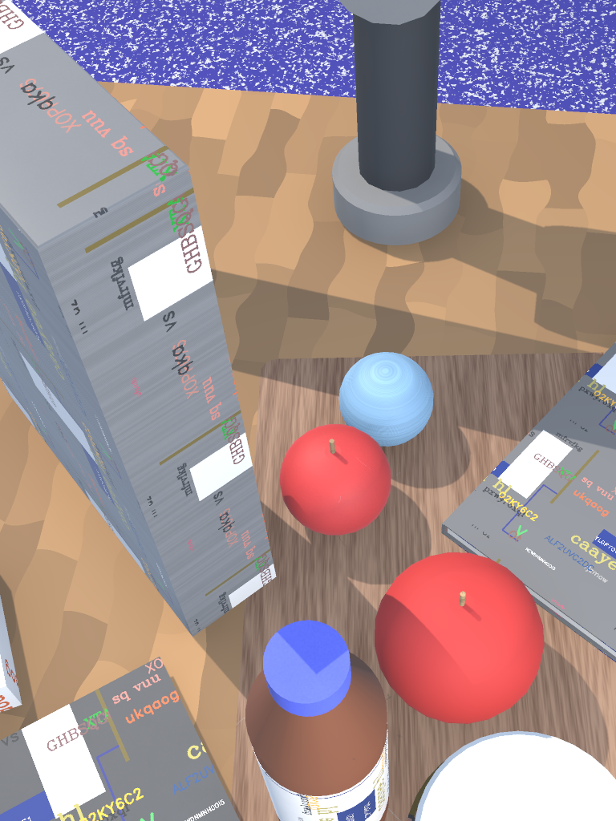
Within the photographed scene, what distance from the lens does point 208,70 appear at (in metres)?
1.820

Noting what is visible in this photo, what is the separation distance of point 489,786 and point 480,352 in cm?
31.0

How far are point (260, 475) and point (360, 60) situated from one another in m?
0.247

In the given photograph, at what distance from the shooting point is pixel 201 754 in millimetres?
504

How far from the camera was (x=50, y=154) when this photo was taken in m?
0.337

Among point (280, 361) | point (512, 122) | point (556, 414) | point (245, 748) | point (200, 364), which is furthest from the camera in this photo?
point (512, 122)

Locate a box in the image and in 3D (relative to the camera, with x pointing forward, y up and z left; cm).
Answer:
[121, 329], at (36.0, 2.7, 6.4)

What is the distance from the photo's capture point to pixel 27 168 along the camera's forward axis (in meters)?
0.334

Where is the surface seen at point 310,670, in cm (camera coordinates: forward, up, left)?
(36.0, -8.9, -0.1)

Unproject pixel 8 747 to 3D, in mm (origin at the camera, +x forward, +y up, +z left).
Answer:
(512, -164, 145)

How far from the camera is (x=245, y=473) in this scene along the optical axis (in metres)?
0.475

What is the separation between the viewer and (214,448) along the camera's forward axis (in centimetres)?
44.5

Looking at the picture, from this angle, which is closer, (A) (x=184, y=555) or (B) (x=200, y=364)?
(B) (x=200, y=364)

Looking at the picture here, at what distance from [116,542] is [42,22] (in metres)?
1.608

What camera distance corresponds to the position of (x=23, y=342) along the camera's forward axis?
0.457 m

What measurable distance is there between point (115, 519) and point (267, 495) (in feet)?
0.302

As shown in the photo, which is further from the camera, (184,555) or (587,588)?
(587,588)

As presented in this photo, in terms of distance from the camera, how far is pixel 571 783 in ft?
1.277

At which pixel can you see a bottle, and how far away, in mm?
(319, 728), 373 mm
